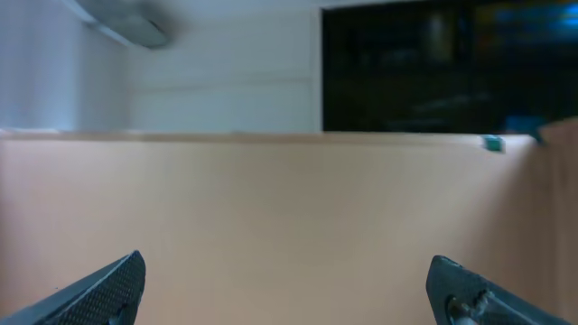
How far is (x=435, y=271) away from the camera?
8.9 centimetres

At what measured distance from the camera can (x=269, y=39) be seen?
480mm

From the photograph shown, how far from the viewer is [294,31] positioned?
47.1 cm

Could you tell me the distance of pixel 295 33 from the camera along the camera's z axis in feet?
1.544

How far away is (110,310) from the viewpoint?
7.8 cm

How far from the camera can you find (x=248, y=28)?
489mm

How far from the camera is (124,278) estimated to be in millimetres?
83

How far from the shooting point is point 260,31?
19.08 inches
